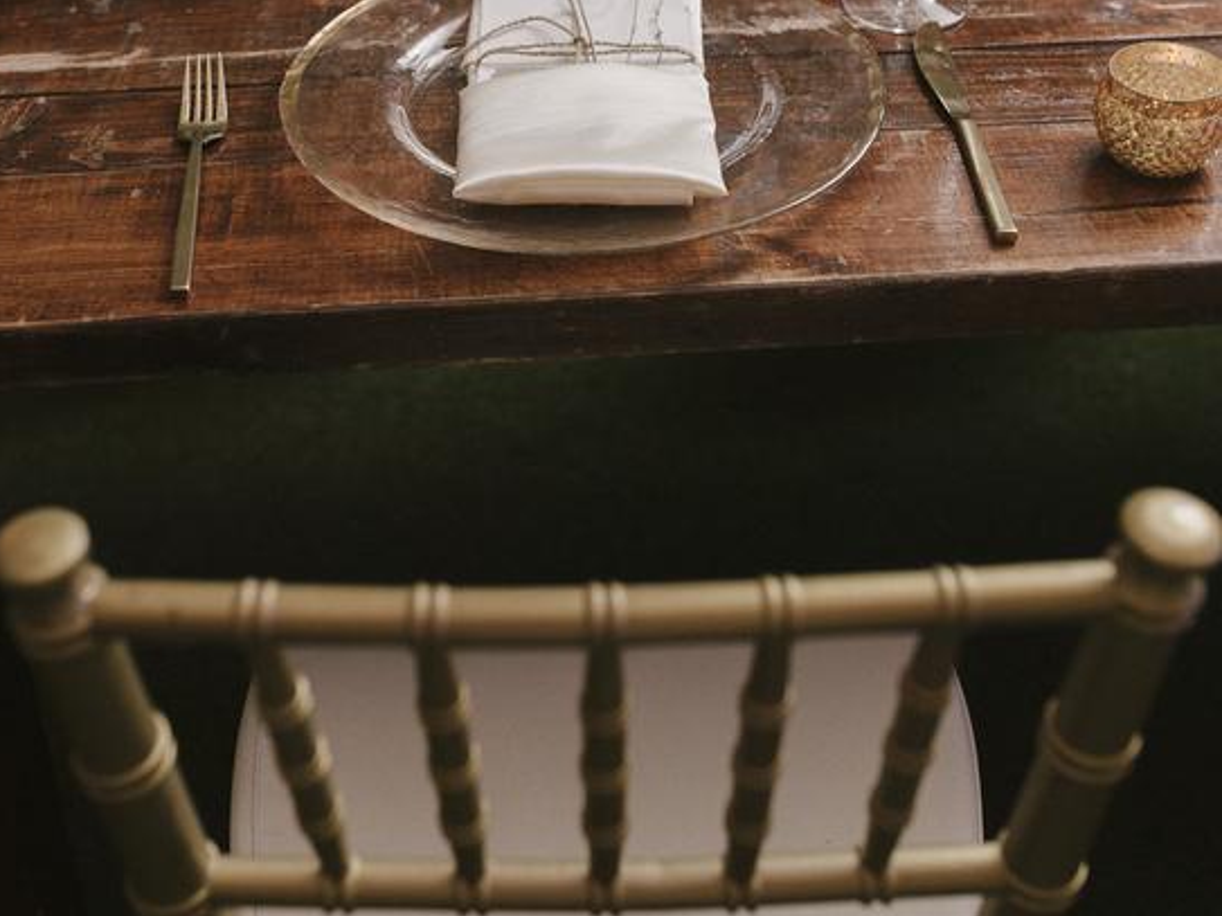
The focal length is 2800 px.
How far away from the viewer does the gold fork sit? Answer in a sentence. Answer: The gold fork sits 155 cm from the camera.
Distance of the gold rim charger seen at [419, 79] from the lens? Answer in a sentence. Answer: Looking through the camera, the gold rim charger seen at [419, 79] is about 160 cm away.
